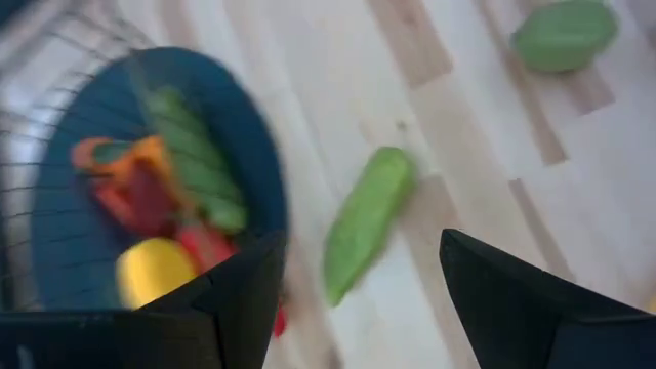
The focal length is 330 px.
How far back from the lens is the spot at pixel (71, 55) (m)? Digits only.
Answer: 0.441
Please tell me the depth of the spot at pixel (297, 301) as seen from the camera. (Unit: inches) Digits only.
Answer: 12.1
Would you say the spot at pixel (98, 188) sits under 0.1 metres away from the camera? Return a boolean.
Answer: false
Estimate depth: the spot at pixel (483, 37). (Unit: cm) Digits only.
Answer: 26.9
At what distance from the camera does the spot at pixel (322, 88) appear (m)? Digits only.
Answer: 0.314
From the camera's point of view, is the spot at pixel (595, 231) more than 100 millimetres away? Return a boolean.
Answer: true
